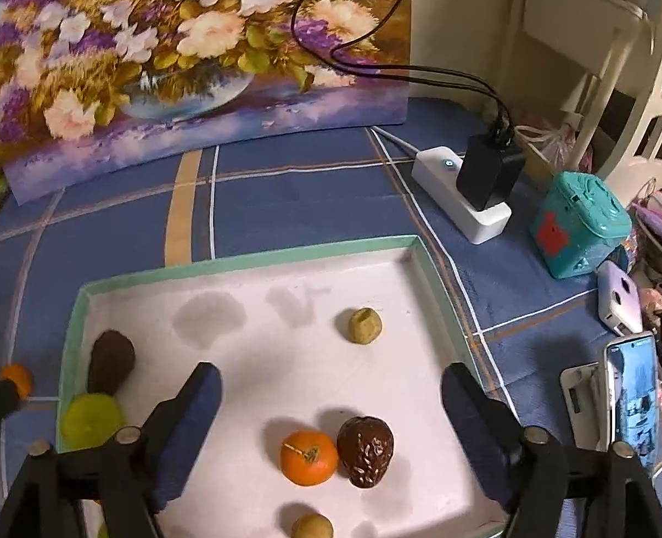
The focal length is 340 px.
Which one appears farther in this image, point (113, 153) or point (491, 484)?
point (113, 153)

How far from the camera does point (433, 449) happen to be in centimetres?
19.7

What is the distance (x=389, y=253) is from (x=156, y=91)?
325 millimetres

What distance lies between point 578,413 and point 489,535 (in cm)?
13.1

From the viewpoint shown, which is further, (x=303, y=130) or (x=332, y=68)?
(x=303, y=130)

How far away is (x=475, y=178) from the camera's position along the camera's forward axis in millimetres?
279

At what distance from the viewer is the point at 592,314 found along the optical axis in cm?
26.0

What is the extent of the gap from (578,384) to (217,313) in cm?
30.6

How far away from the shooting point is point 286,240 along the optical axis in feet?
0.97

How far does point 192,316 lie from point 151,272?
0.05 meters

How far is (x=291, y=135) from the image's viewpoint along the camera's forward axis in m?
0.40

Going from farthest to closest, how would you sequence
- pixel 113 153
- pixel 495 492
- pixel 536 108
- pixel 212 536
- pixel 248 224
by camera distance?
pixel 536 108 > pixel 113 153 > pixel 248 224 > pixel 212 536 > pixel 495 492

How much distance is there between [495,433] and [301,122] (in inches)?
15.88

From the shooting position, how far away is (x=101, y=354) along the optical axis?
19.6 cm

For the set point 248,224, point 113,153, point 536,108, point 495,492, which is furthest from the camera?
point 536,108

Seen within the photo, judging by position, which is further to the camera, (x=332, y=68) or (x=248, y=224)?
(x=332, y=68)

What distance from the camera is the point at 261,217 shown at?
311 mm

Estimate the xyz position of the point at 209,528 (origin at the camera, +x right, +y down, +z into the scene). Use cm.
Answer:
(-7.8, 16.7, 15.9)

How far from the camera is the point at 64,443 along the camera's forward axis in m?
0.16

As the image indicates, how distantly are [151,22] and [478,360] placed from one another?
47.1cm

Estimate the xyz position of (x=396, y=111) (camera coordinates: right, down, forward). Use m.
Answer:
(0.087, -0.211, 0.409)

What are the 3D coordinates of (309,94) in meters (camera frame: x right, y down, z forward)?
(-0.026, -0.214, 0.372)

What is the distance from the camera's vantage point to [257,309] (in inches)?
10.12
